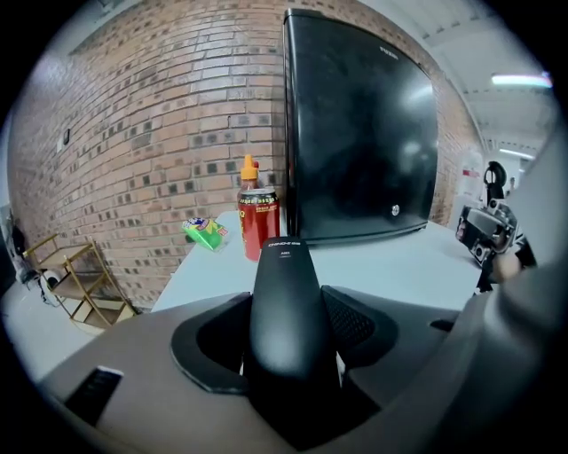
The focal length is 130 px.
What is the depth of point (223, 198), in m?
0.534
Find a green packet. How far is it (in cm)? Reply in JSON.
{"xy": [204, 231], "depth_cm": 25.7}
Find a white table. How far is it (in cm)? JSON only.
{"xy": [399, 267], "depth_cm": 18.8}
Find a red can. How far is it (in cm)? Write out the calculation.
Pixel: (260, 223)
Endpoints: (240, 224), (279, 224)
Size in the image = 279 - 240 = 39 px
True size: about 6.0 cm
Depth = focal length * true size / size in the image = 130 * 6.0 / 39 = 20.0 cm
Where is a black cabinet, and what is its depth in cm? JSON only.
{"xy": [365, 134], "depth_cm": 17.6}
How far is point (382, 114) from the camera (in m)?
0.164
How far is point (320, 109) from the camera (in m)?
0.157
